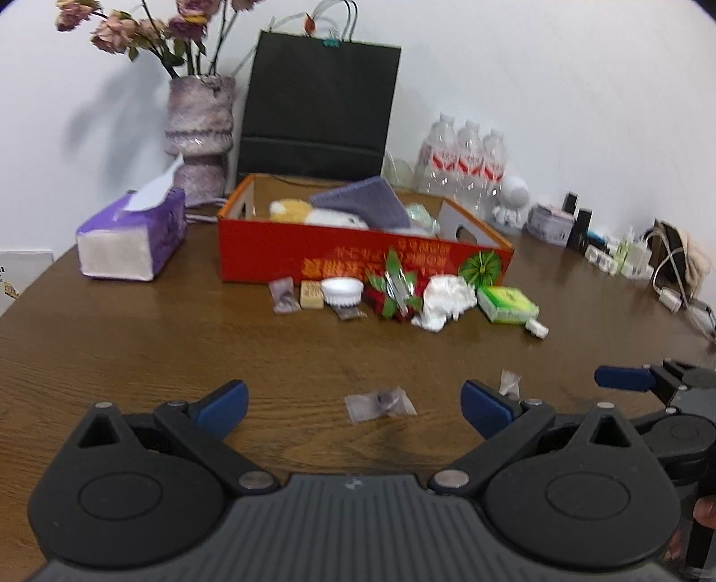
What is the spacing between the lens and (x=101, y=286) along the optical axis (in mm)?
290

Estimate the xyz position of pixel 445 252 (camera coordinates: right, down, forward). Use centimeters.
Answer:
(9.8, -5.1, 34.9)

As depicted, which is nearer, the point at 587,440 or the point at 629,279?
the point at 587,440

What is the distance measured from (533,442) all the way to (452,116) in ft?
2.401

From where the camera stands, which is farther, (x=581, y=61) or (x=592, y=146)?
(x=592, y=146)

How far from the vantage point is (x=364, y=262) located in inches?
13.54

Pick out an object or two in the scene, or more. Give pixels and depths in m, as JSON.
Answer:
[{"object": "plush toy", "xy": [293, 210], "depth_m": 0.371}, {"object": "red cardboard box", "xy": [278, 252], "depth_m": 0.324}, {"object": "purple tissue box", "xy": [134, 237], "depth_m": 0.283}, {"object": "white cap", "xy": [341, 291], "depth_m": 0.319}]

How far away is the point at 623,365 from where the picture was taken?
31.0 centimetres

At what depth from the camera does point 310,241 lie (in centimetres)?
32.2

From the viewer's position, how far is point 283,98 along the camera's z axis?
19.06 inches

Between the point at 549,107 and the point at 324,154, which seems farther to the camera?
the point at 549,107

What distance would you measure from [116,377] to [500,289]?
403mm

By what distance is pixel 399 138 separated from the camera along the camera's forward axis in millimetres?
650

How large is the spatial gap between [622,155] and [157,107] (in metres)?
1.251

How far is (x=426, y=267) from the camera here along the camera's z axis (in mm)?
357

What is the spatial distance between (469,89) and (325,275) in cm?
58.3

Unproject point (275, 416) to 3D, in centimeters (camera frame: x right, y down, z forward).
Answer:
(-5.2, 7.6, 20.6)

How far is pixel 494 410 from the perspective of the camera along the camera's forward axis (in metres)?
0.107
